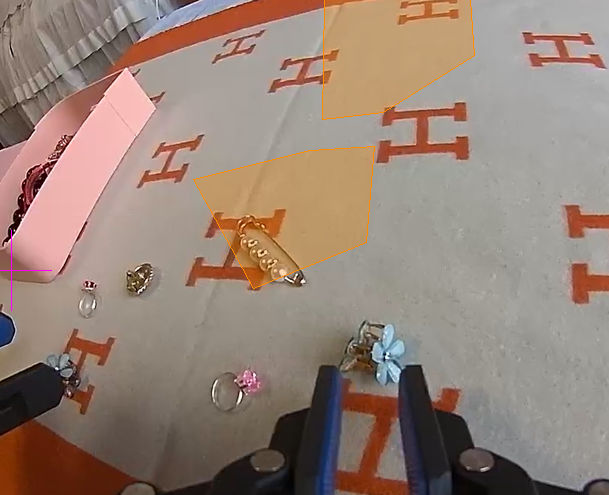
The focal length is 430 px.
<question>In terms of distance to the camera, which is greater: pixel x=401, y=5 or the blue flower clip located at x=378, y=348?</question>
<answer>I'd go with pixel x=401, y=5.</answer>
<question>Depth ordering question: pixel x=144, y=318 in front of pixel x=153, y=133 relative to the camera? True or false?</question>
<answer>True</answer>
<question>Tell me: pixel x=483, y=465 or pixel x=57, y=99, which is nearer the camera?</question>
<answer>Pixel x=483, y=465 is closest.</answer>
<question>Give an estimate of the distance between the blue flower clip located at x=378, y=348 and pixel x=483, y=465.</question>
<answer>It comes to 2.8 inches.</answer>
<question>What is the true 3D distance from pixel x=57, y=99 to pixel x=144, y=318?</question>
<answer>Close to 66.8 inches.</answer>
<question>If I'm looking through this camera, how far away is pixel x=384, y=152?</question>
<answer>It's roughly 8.1 inches from the lens.</answer>
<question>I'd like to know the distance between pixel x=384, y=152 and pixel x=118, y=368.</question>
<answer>Straight line: 6.8 inches.</answer>
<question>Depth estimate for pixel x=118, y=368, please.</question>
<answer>It's 7.8 inches away.</answer>
